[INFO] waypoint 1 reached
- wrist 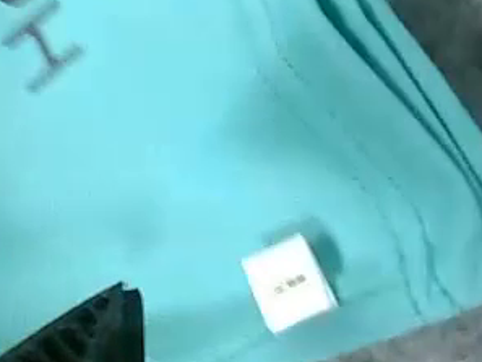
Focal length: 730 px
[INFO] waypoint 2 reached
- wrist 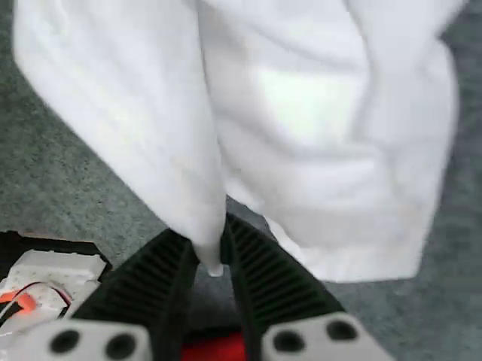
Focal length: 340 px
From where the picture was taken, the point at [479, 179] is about 175 mm away.
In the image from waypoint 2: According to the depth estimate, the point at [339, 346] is 72 mm from the camera.
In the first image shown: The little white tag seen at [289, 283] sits 164 mm from the camera.
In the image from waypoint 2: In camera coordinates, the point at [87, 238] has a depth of 223 mm.
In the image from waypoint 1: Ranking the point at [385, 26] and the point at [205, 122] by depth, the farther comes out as the point at [205, 122].
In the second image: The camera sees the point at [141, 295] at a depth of 90 mm.
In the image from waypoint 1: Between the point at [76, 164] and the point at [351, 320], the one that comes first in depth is the point at [351, 320].
